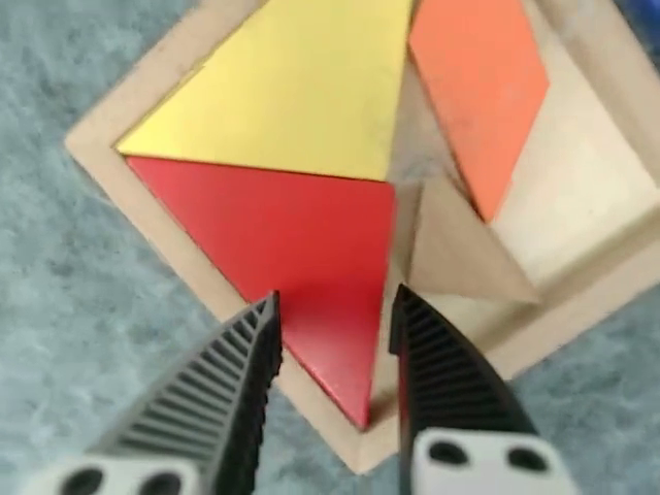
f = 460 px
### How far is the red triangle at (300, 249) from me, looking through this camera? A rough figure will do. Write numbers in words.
Twelve centimetres

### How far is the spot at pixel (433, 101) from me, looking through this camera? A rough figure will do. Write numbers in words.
Eleven centimetres

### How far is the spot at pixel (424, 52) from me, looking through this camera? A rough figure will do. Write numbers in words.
Ten centimetres

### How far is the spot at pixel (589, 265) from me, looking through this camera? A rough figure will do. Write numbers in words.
Eleven centimetres

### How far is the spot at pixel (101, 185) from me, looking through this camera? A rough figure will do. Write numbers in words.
Twelve centimetres

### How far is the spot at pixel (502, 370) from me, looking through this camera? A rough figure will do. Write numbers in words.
Twelve centimetres

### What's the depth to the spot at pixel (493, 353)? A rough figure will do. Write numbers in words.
Twelve centimetres

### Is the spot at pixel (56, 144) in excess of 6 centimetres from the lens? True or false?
True

